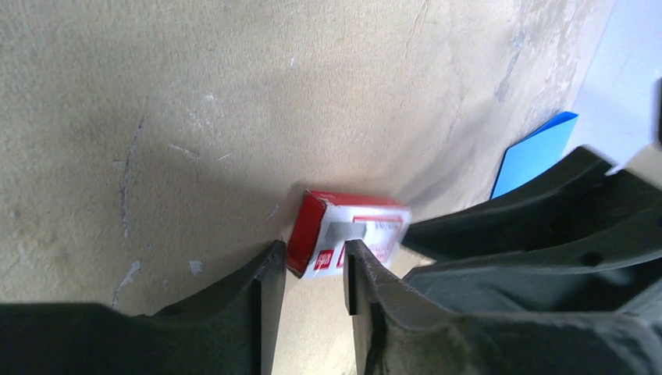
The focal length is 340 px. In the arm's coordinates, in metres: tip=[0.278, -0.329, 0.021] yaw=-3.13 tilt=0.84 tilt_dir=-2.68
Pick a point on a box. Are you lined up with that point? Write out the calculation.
Box: pixel (339, 218)
Spot straight below the gripper: (318, 247)
Offset right in the picture ≈ 0.011 m
Offset up in the picture ≈ 0.011 m
Picture right, in the arm's axes = (cos(yaw), sin(yaw)) = (cos(-3.13), sin(-3.13)) = (-1.000, -0.012)
Picture up, in the arm's axes = (-sin(yaw), cos(yaw)) = (0.012, -1.000)
Move = offset right · picture right + offset up · picture up = 0.011 · (-1.000, -0.012) + 0.011 · (0.012, -1.000) = (-0.011, -0.011) m
Goal = tip + move = (0.278, -0.329) + (-0.011, -0.011) = (0.267, -0.340) m
Length of the move = √((-0.011)² + (-0.011)²) = 0.016 m
Lined up (within 0.02 m)? 0.016 < 0.02, so yes
